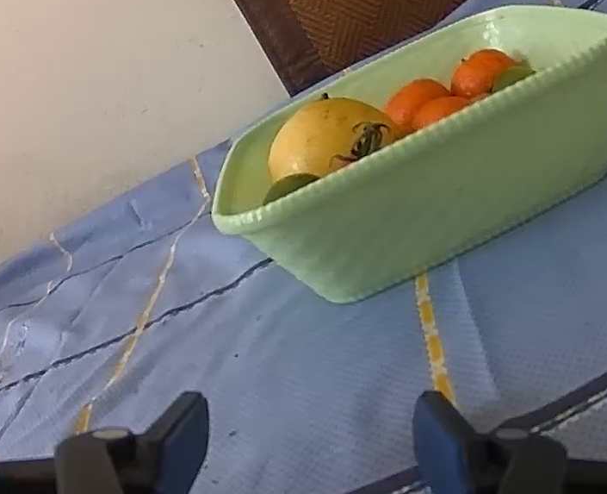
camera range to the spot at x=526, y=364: 17.2 cm.
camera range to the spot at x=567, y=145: 21.6 cm.
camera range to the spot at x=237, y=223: 22.2 cm.
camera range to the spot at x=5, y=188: 59.5 cm.
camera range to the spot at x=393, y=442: 17.3 cm.
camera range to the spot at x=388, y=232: 22.6 cm.
